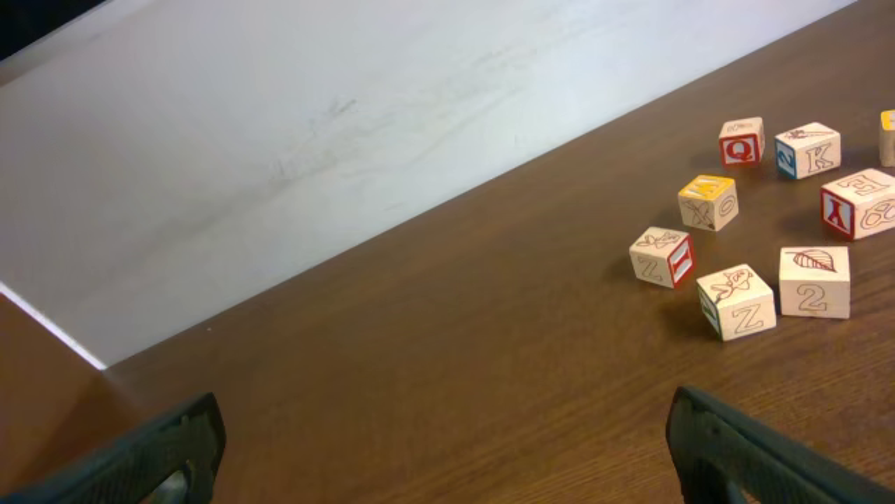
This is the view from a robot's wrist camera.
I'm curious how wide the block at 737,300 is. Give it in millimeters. 40 mm.
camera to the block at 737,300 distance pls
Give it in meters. 0.261 m.
